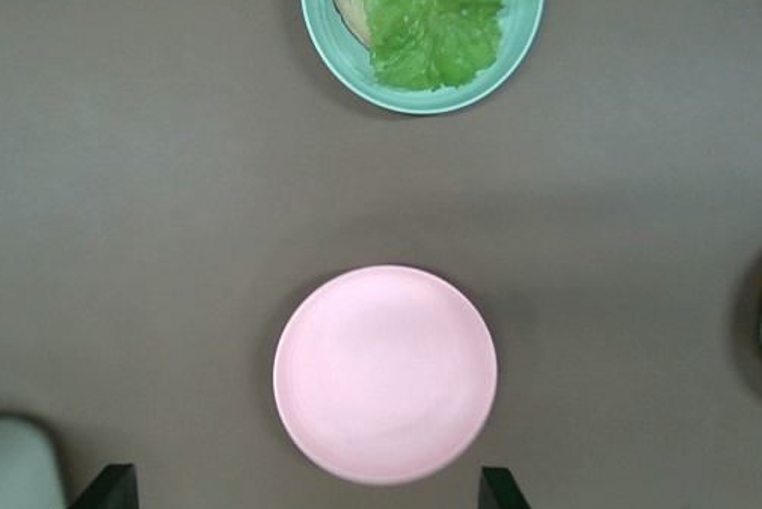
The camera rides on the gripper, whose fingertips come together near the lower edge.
Query: How far ahead of your fingertips is the light blue plate at x=344, y=55, counting only the way the gripper faces? I need it in centimeters. A rough figure will do. Leave out the unit.
Result: 34
Query: how much left or right till im lined up with the light blue plate at x=344, y=55
I need it in centimeters. A rough figure will do. Leave out the unit. Positive means right.
Result: +1
Query: Teleop check — nudging the hand 17 cm forward, would it still be short of the pink plate at x=385, y=373?
Result: Yes.
Query: How big is the sideways gap from the hand to the pink plate at x=385, y=373, and which way? I need it in centimeters. A rough figure will do. Leave out the unit. Count right as positive.
Result: +5
